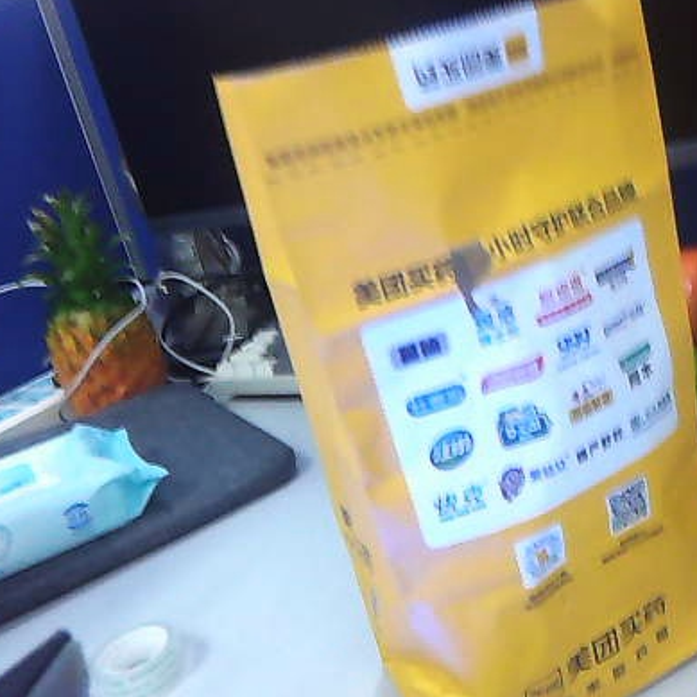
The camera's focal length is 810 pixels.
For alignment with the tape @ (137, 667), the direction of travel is left.
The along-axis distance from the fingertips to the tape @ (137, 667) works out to 207 millimetres.
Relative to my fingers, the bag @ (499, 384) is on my right.
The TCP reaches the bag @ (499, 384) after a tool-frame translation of 14 millimetres to the right, 77 millimetres down and 159 millimetres forward.
